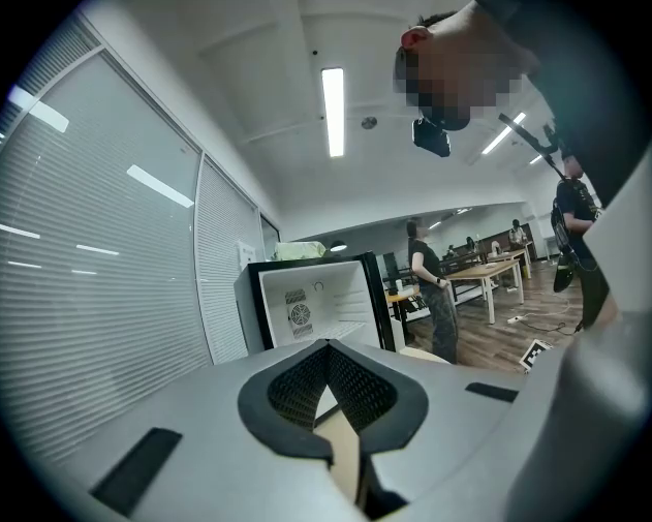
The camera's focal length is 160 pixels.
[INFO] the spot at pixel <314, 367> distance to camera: 8.7 centimeters
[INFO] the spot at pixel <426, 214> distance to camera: 299.6 centimeters
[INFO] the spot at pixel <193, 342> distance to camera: 64.5 centimeters
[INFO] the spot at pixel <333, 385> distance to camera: 9.2 centimeters
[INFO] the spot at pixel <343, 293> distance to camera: 65.6 centimeters
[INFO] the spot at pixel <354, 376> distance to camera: 7.4 centimeters
